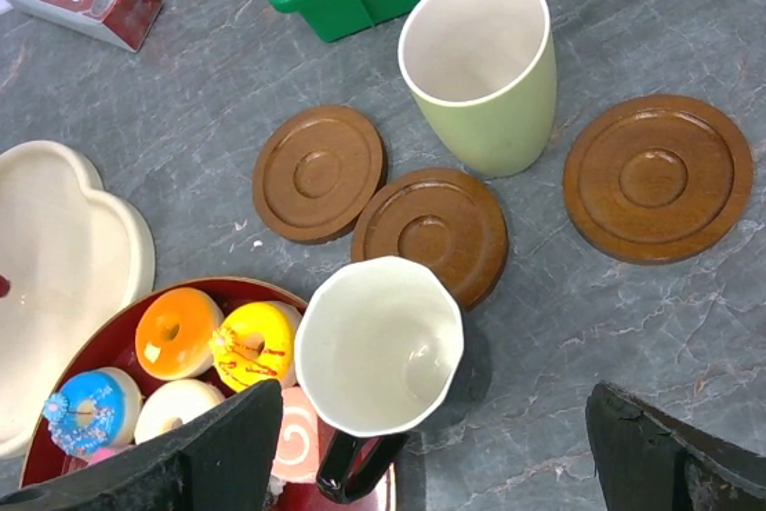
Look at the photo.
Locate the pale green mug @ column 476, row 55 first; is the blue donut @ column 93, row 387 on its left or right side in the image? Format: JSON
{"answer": "left"}
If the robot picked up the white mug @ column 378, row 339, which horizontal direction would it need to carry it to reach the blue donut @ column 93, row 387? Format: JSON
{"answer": "left"}
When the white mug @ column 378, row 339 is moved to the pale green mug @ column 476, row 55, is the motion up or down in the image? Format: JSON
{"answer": "up"}
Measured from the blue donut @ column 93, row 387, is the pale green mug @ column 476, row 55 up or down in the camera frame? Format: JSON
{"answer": "up"}
